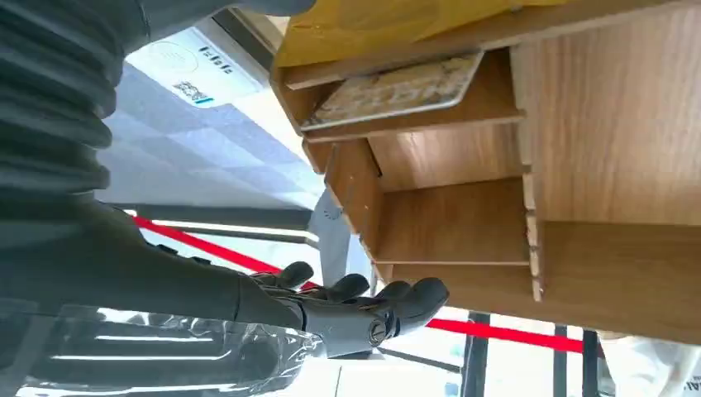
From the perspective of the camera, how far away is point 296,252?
3.684m

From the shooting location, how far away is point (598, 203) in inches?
7.76

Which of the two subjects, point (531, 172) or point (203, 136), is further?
point (203, 136)

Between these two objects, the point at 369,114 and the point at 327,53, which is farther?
the point at 327,53

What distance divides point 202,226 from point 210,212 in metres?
0.206

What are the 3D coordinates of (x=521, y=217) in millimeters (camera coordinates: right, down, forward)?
(93, 9, 195)

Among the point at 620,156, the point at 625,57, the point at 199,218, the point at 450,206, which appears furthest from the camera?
the point at 199,218

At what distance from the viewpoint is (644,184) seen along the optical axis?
0.179 m

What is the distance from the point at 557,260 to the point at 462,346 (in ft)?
12.203

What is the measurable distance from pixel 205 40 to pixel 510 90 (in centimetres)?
17.2

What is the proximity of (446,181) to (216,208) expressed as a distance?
4654 millimetres

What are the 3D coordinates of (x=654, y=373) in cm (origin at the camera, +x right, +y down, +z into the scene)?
(55.2, 31.4, 64.6)

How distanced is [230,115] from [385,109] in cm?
222.0

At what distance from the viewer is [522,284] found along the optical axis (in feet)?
0.702

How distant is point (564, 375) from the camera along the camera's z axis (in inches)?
116.56

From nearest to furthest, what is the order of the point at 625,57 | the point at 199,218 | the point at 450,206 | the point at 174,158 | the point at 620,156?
1. the point at 625,57
2. the point at 620,156
3. the point at 450,206
4. the point at 174,158
5. the point at 199,218

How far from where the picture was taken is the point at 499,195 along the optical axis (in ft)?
0.679

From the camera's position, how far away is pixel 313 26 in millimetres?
163

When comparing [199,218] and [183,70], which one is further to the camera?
[199,218]

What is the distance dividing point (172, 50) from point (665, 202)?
29.3cm

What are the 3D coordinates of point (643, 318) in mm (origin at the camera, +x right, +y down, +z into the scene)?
(149, 60, 180)

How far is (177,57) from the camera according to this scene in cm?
22.7

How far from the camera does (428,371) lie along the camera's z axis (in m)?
3.592
